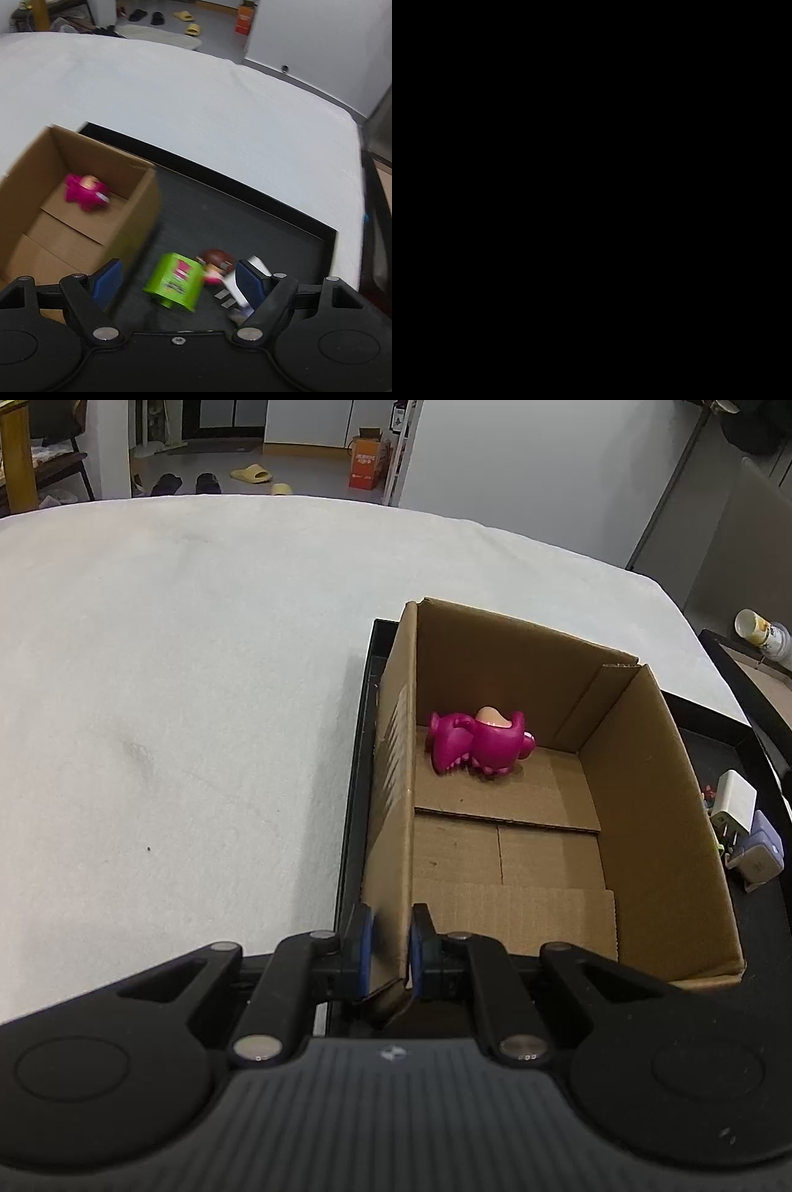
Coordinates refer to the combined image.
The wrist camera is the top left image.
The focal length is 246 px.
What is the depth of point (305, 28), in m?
0.974
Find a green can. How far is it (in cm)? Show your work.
Position in the image: (176, 283)
Edges: (152, 273), (201, 290)
Apparent size = √((201 − 152)² + (290 − 273)²) = 52 px
Actual size ≈ 5.6 cm
Distance = focal length × actual size ÷ apparent size = 246 × 5.6 ÷ 52 = 26.5 cm
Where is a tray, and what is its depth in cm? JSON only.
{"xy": [253, 214], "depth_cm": 33.5}
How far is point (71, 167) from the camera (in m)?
0.318
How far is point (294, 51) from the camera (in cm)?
113.6
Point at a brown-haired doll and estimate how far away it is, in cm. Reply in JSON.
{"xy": [217, 261], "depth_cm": 27.6}
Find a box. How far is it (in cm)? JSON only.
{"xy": [135, 218], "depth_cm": 23.4}
